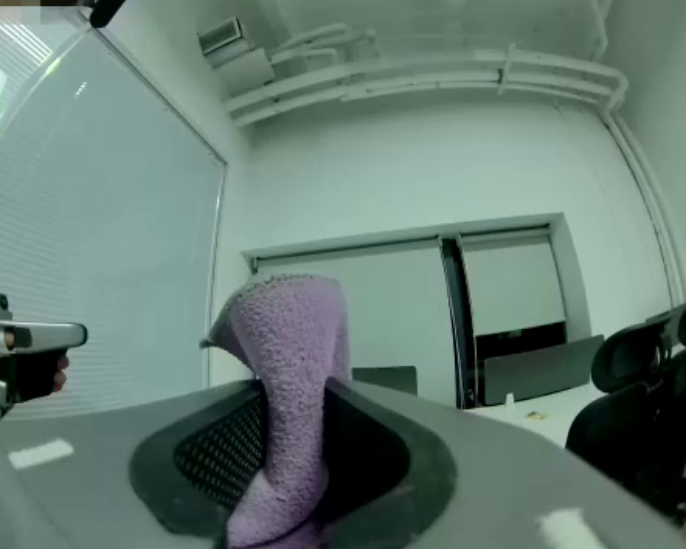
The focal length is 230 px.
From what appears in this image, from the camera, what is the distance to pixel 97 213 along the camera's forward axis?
586 mm

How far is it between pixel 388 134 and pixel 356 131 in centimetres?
25.2

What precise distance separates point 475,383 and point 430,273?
2.421ft

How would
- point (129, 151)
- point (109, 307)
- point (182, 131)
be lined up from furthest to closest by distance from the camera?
point (182, 131) > point (129, 151) > point (109, 307)

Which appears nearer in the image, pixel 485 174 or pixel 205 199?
pixel 205 199

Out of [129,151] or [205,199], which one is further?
[205,199]

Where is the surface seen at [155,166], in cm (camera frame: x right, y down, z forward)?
(-90.5, -54.3, 86.8)

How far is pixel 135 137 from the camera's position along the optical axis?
733 millimetres

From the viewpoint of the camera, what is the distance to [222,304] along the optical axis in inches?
51.74

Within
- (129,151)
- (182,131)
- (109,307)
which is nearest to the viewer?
(109,307)

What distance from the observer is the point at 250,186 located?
1700 mm

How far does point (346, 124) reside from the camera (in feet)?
5.539

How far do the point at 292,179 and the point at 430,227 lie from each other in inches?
40.45

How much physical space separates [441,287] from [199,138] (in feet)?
5.873

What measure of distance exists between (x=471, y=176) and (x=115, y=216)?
1976 mm

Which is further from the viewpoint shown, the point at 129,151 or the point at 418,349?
the point at 418,349

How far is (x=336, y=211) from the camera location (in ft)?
4.994

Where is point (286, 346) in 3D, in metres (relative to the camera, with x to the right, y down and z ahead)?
(-0.023, 0.030, 0.092)

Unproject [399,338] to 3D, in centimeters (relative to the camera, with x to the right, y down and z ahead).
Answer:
(35.2, 39.3, 142.9)

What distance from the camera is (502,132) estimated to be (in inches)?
58.10

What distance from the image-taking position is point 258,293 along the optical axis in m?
0.096

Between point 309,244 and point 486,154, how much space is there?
1.393 m

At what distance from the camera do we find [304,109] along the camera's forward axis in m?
1.814
